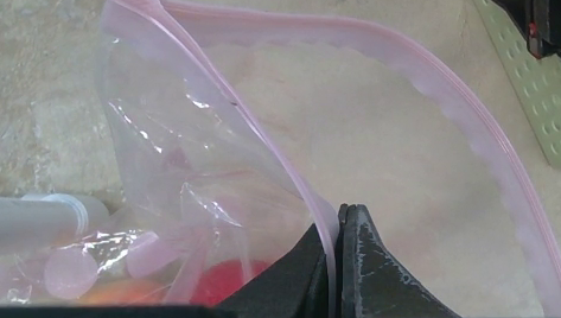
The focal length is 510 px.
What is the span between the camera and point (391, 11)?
0.37 m

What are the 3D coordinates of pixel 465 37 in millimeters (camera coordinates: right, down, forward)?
(140, -92, 365)

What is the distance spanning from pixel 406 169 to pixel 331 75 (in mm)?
87

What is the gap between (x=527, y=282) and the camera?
34.3cm

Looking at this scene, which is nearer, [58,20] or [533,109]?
[533,109]

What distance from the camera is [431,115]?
360 mm

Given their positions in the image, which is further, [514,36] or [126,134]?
[126,134]

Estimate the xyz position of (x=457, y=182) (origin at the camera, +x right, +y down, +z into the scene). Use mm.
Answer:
(127, 17, 354)

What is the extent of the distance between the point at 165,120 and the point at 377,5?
173mm

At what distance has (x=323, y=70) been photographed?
36.7 centimetres

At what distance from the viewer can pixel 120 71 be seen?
0.36 metres

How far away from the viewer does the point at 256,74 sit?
0.37 m

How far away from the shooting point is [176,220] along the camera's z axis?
0.36 meters

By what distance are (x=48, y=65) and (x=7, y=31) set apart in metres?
0.04

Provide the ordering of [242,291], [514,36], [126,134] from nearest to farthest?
[242,291] < [514,36] < [126,134]

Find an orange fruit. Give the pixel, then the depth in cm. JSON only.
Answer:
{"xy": [119, 293], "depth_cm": 34.7}

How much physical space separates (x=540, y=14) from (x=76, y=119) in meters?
0.30

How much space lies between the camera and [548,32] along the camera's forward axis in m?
0.23

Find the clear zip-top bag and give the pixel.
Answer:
(195, 159)
